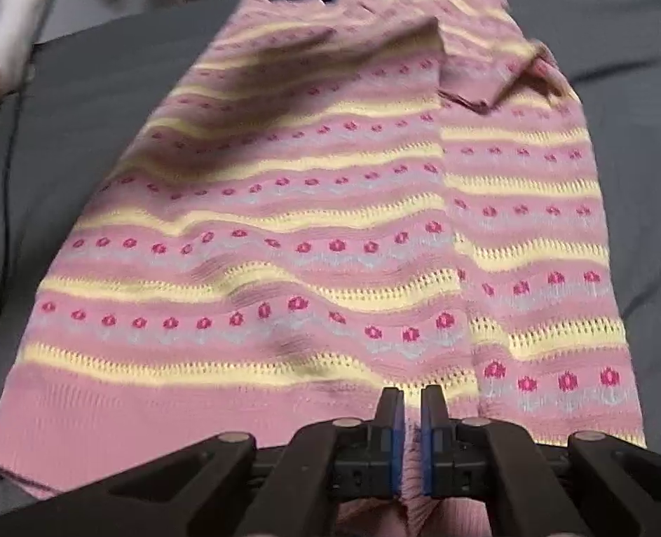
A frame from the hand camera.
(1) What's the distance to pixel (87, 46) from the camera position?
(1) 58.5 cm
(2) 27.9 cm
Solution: (1) 58.5 cm
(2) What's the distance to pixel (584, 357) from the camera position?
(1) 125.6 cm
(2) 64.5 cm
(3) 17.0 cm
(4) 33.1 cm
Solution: (3) 17.0 cm
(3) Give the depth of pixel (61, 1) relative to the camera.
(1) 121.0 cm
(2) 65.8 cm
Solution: (1) 121.0 cm
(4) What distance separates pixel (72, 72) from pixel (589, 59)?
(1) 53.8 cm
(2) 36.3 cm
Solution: (1) 53.8 cm
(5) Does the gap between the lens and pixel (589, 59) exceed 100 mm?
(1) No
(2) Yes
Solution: (2) Yes
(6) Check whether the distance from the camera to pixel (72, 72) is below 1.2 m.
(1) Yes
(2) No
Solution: (1) Yes
